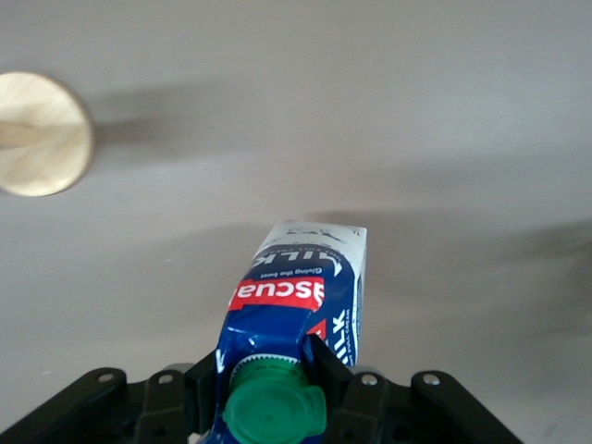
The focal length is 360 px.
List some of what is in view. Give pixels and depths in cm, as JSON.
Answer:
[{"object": "carton", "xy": [301, 297], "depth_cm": 14.4}]

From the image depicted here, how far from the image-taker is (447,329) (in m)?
0.414

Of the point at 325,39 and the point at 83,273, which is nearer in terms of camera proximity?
the point at 325,39

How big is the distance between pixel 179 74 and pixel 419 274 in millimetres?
335

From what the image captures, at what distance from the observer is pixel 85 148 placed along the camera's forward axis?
37.0 cm

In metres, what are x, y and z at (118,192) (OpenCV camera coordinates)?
(-0.195, -0.036, 0.387)

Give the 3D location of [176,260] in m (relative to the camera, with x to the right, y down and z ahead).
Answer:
(-0.137, 0.038, 0.400)

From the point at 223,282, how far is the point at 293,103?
210 millimetres

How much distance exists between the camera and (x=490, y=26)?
0.359 metres

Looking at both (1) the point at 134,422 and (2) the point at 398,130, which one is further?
(2) the point at 398,130

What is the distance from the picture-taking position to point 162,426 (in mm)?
88

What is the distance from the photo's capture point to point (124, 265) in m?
0.401

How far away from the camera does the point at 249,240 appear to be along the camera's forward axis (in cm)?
39.6

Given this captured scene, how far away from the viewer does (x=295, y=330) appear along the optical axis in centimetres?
12.8

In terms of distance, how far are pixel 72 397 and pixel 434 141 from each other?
374 millimetres

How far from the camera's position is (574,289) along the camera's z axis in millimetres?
406

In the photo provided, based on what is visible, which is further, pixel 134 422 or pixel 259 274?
pixel 259 274

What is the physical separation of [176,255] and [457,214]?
31.4 centimetres
